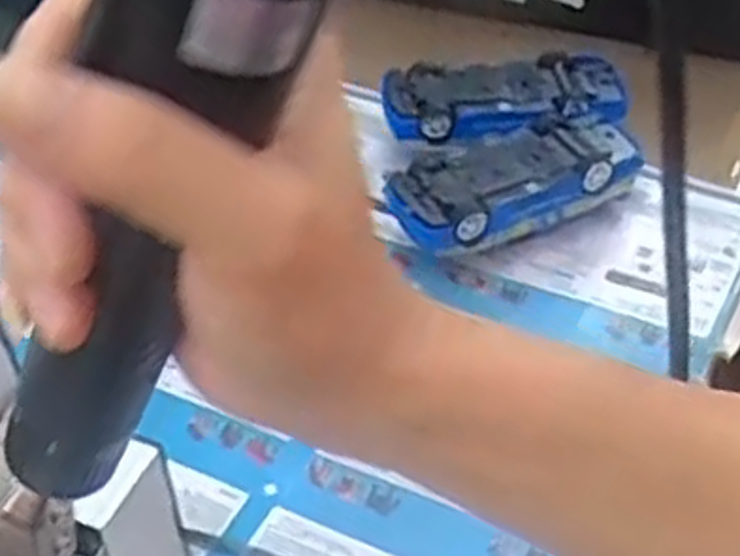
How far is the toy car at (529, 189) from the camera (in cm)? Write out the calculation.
Endpoints: (388, 213), (643, 158)
Physical size ≈ 13.1 cm
Size in the image = √((643 − 388)² + (213 − 158)²) = 261 px
Focal length ≈ 1140 px
Depth = focal length × physical size ÷ size in the image = 1140 × 13.1 ÷ 261 = 57.2 cm
